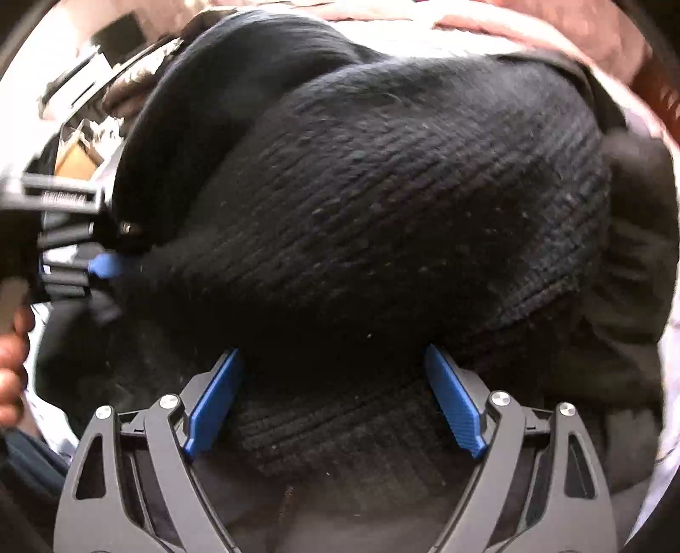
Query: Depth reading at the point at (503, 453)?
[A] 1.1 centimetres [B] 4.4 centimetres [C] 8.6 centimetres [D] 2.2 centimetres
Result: B
